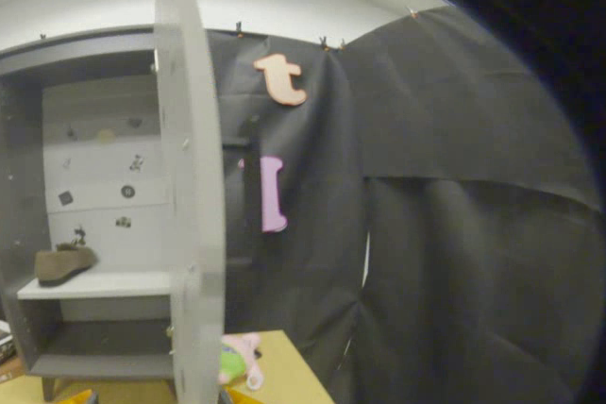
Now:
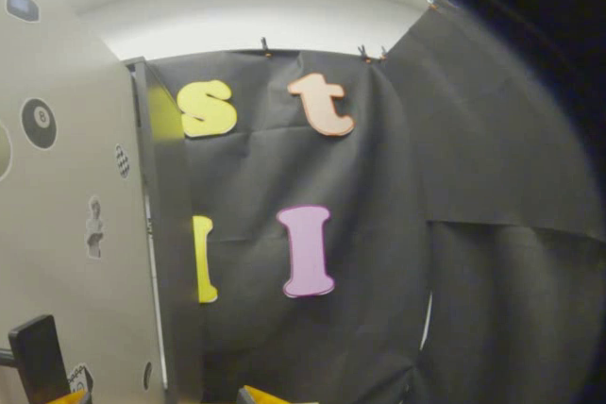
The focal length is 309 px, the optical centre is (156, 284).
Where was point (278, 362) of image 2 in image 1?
[239, 296]
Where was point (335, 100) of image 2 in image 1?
[293, 77]
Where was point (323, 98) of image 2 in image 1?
[282, 74]
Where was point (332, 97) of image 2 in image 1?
[291, 74]
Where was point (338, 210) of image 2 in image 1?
[289, 163]
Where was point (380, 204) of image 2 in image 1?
[325, 161]
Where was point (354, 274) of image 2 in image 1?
[302, 216]
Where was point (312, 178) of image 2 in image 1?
[268, 137]
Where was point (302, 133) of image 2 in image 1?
[262, 100]
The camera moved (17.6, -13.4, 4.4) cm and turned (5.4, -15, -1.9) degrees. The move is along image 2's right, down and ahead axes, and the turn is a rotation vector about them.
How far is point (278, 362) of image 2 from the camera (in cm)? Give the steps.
In image 1: (239, 296)
Lens distortion: too large to triangulate
Depth ~ 95.6 cm
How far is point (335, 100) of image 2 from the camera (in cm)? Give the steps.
In image 1: (293, 77)
Lens distortion: too large to triangulate
Depth ~ 69.7 cm
